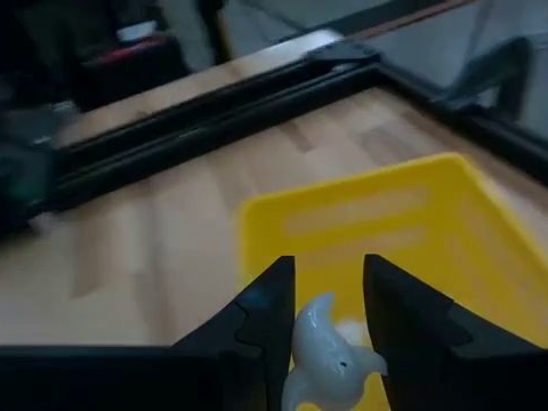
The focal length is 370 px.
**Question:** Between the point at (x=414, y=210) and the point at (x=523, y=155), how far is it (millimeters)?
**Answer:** 99mm

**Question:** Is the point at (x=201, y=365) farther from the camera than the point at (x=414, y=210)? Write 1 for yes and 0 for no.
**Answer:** 0

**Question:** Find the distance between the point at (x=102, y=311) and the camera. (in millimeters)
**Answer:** 227mm

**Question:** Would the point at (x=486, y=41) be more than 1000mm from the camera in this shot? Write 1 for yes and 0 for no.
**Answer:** 1

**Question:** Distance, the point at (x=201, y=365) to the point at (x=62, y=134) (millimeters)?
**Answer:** 439mm

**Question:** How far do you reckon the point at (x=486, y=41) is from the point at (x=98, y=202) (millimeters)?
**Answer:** 2470mm

